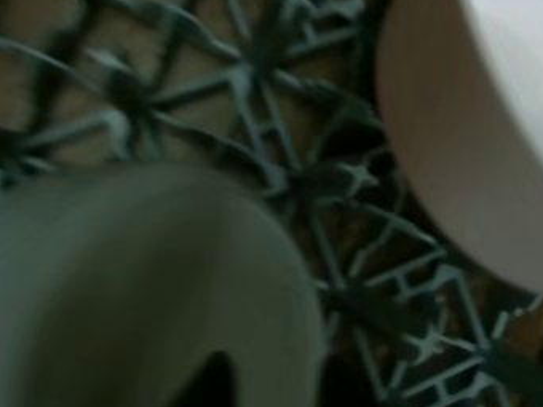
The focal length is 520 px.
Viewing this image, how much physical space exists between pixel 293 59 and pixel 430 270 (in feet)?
0.367

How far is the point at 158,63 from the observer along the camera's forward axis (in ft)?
0.709

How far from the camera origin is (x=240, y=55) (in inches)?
8.69

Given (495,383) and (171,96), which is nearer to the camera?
(171,96)

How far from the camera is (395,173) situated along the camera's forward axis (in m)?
0.230

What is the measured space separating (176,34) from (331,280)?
0.124 meters

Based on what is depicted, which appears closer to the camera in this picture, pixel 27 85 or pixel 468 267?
pixel 27 85

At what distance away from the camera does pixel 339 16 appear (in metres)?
0.227

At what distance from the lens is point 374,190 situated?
228 millimetres

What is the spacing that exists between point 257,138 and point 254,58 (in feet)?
0.113

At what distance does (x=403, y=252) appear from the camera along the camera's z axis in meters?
0.231

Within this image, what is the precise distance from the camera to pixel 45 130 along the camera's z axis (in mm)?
209

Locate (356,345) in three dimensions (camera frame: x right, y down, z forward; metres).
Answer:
(0.038, 0.063, 0.230)

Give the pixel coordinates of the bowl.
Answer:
(90,323)

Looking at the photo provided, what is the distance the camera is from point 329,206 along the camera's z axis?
0.740 feet

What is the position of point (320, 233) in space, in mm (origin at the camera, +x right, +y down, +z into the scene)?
(21, 13, 225)

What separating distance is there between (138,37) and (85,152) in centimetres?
5.3
